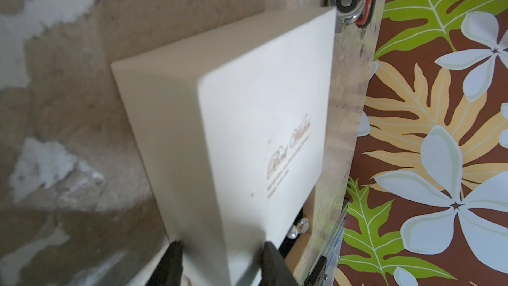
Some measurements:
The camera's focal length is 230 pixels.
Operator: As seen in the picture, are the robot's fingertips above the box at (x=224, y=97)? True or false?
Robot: false
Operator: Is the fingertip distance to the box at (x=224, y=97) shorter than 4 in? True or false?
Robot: true
